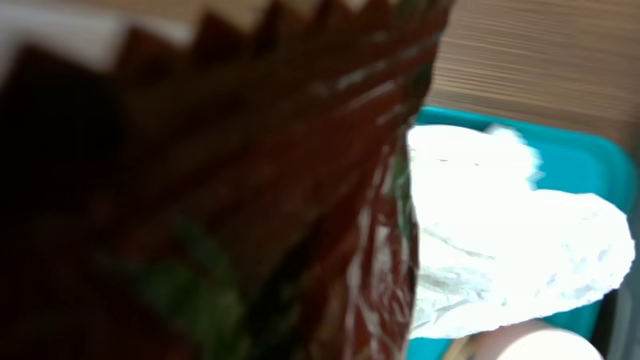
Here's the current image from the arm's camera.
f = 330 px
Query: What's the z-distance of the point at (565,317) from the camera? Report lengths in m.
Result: 0.345
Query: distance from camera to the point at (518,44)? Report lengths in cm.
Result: 30.1
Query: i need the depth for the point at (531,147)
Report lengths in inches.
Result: 12.4
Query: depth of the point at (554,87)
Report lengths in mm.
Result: 311
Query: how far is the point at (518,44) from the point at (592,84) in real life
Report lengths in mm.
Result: 88
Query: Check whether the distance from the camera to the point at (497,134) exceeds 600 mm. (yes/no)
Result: No
